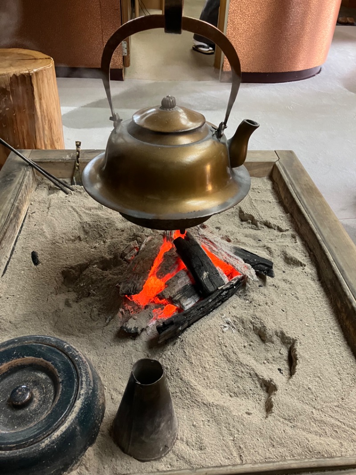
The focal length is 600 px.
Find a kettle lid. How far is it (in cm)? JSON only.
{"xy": [168, 117], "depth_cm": 108.8}
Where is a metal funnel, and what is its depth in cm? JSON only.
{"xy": [146, 414], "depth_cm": 98.8}
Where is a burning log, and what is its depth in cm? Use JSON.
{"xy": [198, 310], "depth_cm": 123.0}
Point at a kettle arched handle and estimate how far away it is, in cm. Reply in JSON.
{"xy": [185, 27], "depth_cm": 103.3}
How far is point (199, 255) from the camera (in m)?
1.30
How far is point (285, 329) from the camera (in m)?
1.24
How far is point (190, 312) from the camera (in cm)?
121.8
